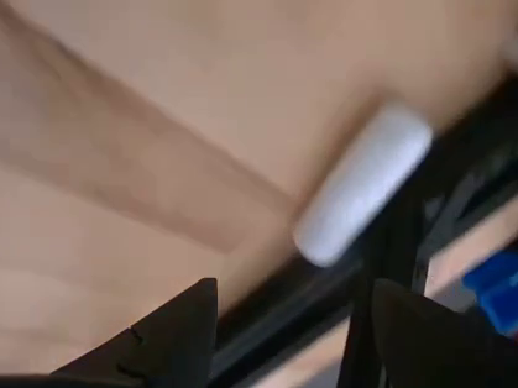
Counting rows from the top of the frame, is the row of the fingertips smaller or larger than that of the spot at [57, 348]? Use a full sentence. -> The row number is smaller for the fingertips.
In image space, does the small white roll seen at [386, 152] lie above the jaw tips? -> Yes.
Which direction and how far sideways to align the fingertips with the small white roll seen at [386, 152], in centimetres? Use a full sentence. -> With respect to the gripper tips, the lateral displacement of the small white roll seen at [386, 152] is 3.9 cm right.
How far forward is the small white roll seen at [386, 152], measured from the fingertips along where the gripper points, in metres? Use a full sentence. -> In the pointing direction, the distance still to close between the jaws and the small white roll seen at [386, 152] is 0.065 m.
